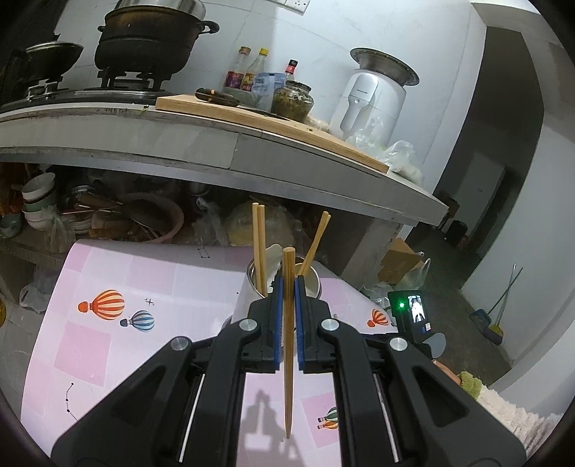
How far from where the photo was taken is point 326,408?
268mm

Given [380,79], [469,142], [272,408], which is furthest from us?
[469,142]

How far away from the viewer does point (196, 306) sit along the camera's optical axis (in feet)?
1.174

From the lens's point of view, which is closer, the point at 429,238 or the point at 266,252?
the point at 266,252

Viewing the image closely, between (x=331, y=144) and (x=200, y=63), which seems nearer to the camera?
(x=331, y=144)

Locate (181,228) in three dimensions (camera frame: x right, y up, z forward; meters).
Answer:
(-0.303, 0.000, 0.573)

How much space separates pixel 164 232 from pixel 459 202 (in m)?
4.983

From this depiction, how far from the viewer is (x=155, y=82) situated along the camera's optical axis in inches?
15.61

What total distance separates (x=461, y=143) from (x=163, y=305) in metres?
5.222

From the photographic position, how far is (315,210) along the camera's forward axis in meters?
0.819

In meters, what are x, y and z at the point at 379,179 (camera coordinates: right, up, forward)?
(0.180, 0.098, 0.406)

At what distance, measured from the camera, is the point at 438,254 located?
280.2cm

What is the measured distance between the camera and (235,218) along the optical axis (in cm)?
57.6

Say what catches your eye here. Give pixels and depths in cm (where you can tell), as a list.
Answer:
- pink table (100, 341)
- grey concrete counter (215, 143): 28.7 cm
- perforated steel utensil holder (248, 287): 25.4 cm
- wooden chopstick (288, 345)

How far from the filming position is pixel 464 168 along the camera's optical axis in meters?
3.363

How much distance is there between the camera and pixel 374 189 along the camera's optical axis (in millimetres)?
415

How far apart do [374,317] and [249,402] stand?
1.213 ft

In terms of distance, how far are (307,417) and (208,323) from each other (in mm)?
230
